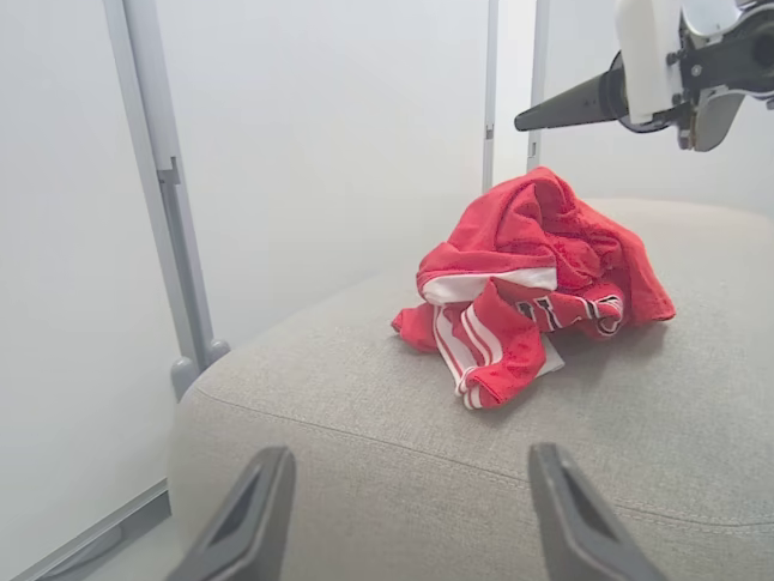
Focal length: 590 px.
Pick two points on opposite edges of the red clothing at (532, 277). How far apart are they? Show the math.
Actual size ≈ 19.5 cm
Opposite edges: (406, 342), (626, 230)
Size in pixels = √((626 - 406)² + (342 - 230)²) = 247 px
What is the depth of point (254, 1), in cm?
78.5
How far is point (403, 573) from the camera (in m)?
0.419
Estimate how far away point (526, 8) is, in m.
1.240
